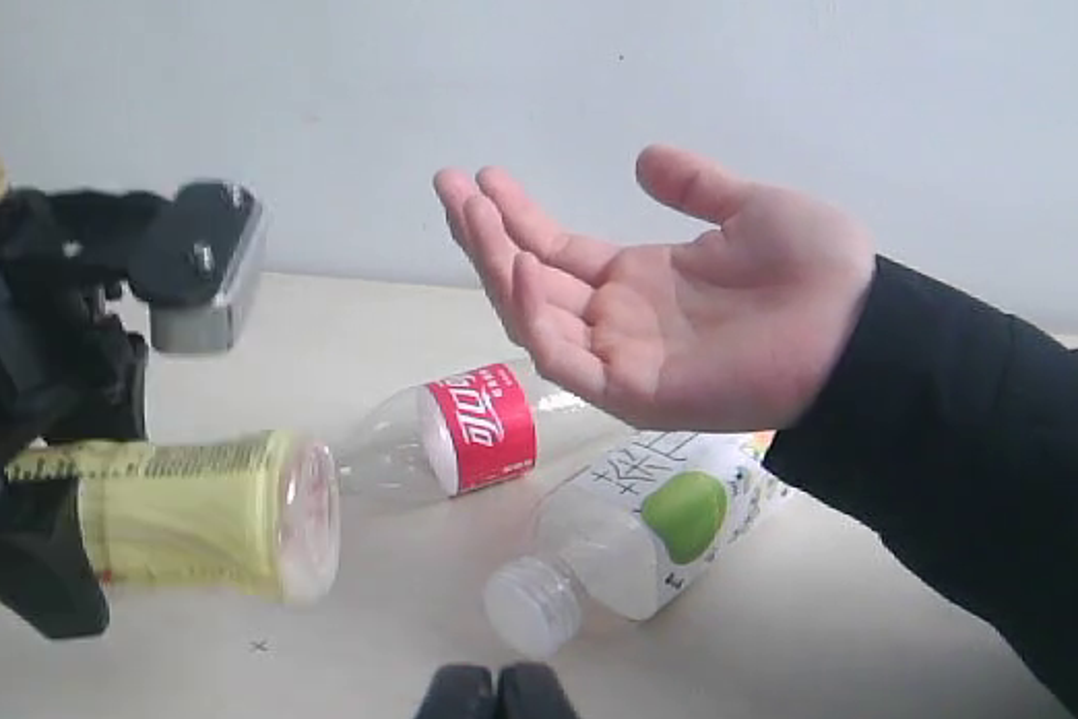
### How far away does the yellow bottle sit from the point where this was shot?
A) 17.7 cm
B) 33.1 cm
B

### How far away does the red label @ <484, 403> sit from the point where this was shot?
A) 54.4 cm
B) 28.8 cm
A

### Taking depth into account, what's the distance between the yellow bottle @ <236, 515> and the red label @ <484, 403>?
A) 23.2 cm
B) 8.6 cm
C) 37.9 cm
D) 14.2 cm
A

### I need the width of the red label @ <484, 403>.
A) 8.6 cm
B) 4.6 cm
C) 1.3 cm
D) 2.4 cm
B

